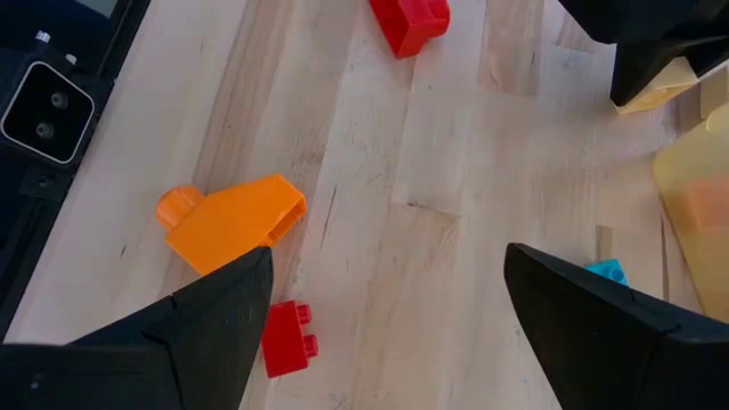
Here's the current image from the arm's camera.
Prompt: In the wrist camera image, what side-to-side and up-down translation aligns the tool tip with the small red block near (285, 339)?
Response: Slide 4.7 cm to the left and 6.6 cm down.

Prompt: Does the end effector need a leftward or rightward shift to align with the orange block near (234, 222)?
Response: For the orange block near (234, 222), it's left.

Prompt: In this picture, how far from the camera is the orange block near (234, 222)?
Response: 18.7 cm.

Prompt: What is the projected distance from the fingertips to the small red block near (285, 339) along the approach direction?
Response: 4.6 cm from the fingertips.

